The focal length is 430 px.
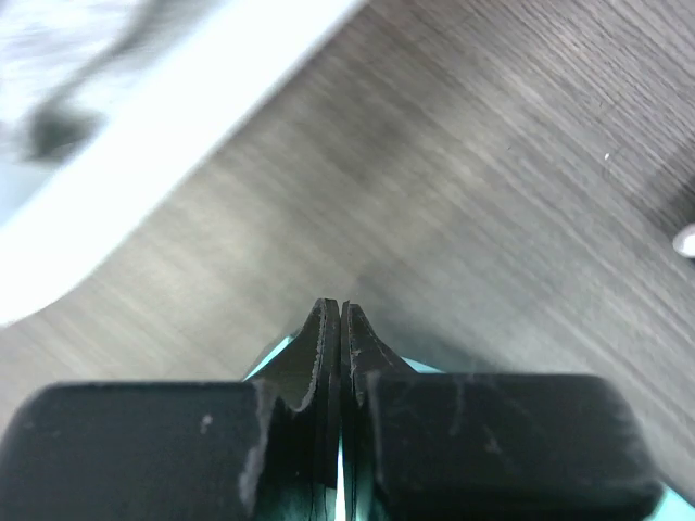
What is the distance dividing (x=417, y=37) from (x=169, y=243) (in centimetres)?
12.5

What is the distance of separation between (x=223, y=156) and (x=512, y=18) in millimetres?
118

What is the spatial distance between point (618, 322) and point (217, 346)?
166 millimetres

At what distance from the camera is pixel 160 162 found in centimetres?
7.0

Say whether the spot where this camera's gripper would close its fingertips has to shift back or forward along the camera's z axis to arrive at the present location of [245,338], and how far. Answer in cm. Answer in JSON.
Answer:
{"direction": "forward", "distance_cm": 3.2}

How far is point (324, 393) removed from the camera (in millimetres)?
76

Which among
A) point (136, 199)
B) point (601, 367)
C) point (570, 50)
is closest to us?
point (136, 199)

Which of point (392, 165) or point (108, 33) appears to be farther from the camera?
point (392, 165)

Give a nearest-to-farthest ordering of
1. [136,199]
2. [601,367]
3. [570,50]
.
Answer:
[136,199]
[570,50]
[601,367]

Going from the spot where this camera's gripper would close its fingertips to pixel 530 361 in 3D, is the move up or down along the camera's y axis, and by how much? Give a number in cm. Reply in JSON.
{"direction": "down", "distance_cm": 2.3}

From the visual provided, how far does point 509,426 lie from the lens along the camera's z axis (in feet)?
0.105

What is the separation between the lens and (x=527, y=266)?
16.8 cm

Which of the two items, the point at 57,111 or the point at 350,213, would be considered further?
the point at 350,213

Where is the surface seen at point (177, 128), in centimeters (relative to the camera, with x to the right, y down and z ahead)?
(-2.8, -2.2, 7.0)

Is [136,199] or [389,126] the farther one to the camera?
[389,126]

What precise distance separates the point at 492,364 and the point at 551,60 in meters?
0.119

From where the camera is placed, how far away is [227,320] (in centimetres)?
18.0

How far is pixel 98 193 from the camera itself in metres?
0.070

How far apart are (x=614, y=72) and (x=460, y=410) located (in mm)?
169

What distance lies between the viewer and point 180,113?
7.0 centimetres

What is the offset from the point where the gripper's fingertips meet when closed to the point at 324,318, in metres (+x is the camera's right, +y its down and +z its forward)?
(-0.004, -0.002, -0.027)

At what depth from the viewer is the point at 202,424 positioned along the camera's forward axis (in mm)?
32

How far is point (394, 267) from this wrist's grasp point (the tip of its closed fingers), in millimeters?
35

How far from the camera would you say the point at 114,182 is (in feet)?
0.231

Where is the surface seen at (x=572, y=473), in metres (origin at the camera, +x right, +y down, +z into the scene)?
(0.016, 0.015, 0.030)

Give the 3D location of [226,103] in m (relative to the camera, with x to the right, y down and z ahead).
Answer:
(-0.020, -0.026, 0.070)

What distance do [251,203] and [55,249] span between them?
0.103m
